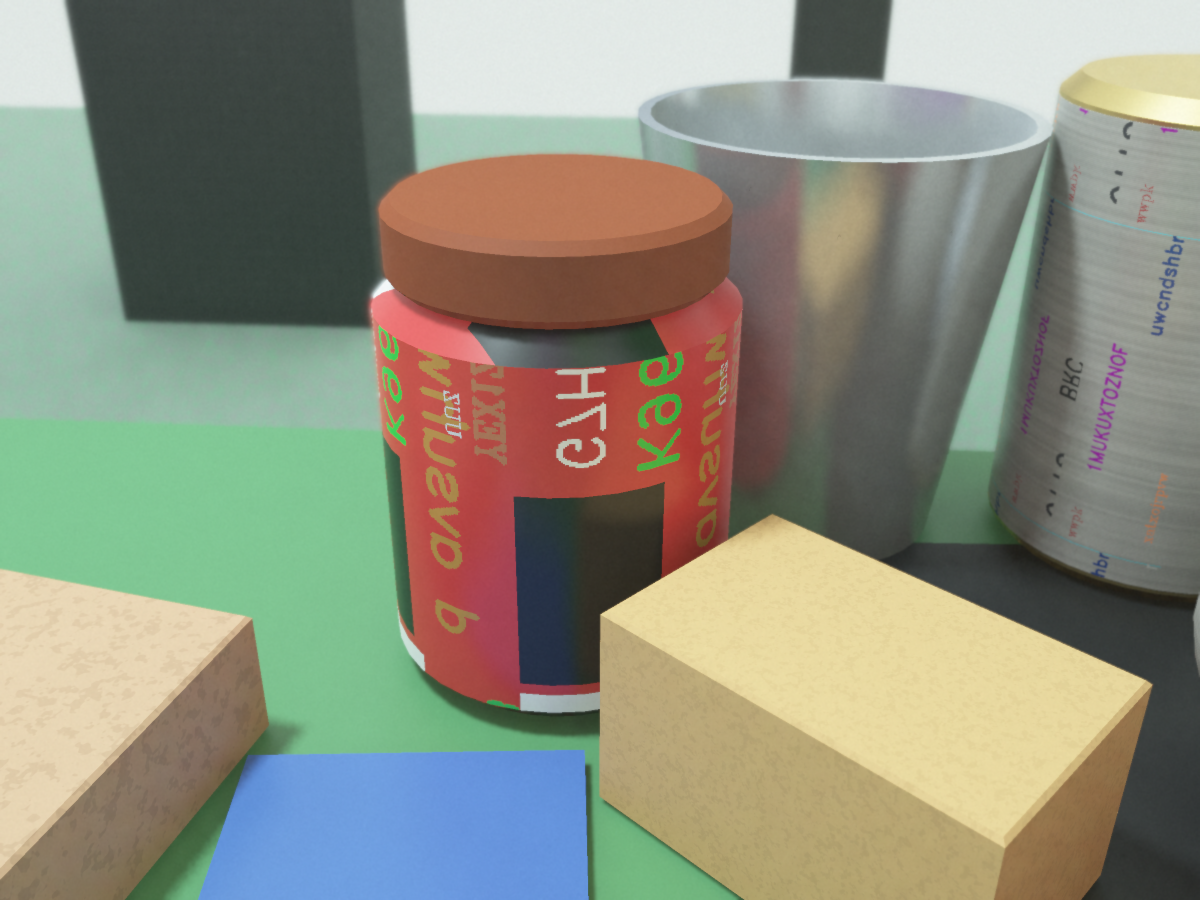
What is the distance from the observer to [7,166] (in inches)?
149.12

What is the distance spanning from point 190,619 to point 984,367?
2306mm

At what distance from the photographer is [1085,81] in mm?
248

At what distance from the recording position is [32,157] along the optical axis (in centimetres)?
389.8

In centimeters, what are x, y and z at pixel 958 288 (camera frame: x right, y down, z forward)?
(7.5, -3.4, 24.5)

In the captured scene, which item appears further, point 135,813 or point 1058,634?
point 1058,634

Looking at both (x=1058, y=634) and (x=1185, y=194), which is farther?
(x=1058, y=634)

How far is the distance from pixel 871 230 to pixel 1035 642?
8.8 cm

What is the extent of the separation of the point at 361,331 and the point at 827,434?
2.34 metres

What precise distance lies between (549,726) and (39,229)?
11.033 feet

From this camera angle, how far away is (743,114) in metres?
0.30

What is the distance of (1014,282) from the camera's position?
281.5 centimetres

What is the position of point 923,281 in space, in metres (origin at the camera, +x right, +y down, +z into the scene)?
(0.066, -0.034, 0.240)

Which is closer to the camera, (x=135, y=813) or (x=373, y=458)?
(x=135, y=813)

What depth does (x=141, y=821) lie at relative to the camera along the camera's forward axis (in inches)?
7.57

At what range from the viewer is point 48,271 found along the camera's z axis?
285.8cm

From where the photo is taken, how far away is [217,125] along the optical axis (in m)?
2.35
